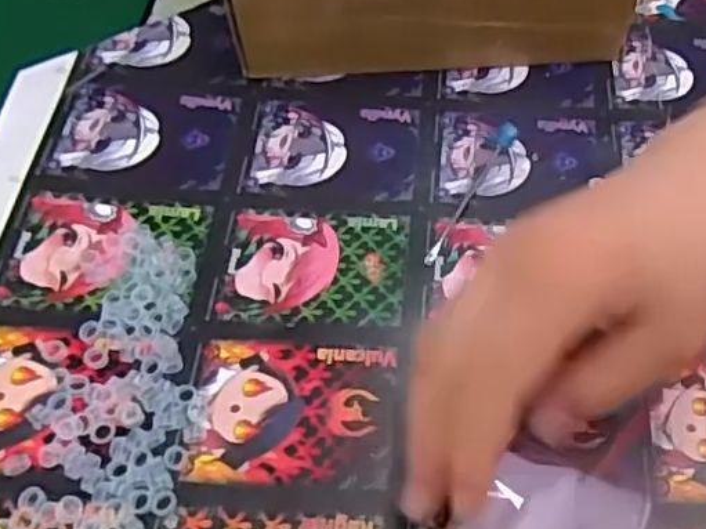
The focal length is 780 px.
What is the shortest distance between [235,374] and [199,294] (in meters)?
0.042

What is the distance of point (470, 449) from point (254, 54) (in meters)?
0.244

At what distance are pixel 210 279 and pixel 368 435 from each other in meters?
0.100

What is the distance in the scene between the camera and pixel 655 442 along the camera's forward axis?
30.6 centimetres

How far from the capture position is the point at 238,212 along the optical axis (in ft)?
1.232

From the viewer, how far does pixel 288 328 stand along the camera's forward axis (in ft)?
1.130

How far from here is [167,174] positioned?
0.386m

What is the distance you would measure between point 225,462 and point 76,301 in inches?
3.87

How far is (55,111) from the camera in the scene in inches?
15.83

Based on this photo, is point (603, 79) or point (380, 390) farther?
point (603, 79)

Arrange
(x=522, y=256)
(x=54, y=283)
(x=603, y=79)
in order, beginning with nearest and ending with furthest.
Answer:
(x=522, y=256) → (x=54, y=283) → (x=603, y=79)

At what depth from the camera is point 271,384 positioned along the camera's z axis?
0.332 meters

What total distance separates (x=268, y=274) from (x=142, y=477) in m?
0.095

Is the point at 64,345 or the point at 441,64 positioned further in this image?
the point at 441,64

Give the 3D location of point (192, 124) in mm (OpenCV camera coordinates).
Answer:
(-78, -71, 400)

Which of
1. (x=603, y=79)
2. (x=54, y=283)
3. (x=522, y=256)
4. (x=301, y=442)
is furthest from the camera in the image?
(x=603, y=79)

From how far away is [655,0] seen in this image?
0.427m

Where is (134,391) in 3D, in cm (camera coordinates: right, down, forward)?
(-8.4, 4.8, 33.1)

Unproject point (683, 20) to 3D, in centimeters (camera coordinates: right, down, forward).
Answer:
(19.1, -14.2, 41.8)

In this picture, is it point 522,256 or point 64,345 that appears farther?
point 64,345

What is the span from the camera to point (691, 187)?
238 millimetres

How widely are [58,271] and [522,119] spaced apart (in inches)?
9.00

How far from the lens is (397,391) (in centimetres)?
32.6
